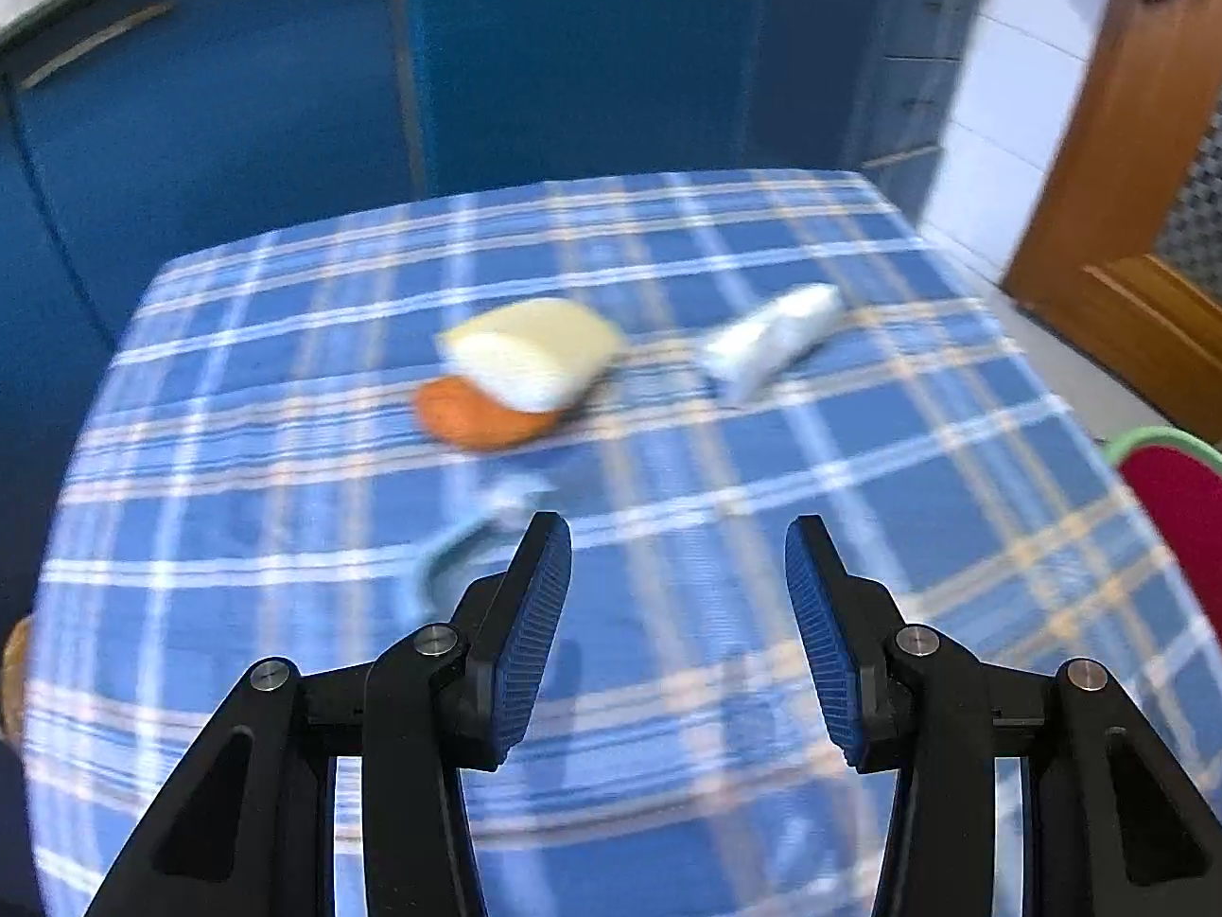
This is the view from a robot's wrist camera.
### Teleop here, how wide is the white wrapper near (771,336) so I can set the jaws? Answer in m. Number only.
0.032

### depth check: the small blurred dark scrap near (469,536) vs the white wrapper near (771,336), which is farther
white wrapper

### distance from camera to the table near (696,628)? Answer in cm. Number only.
19.0

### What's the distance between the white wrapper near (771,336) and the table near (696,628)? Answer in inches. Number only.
5.1

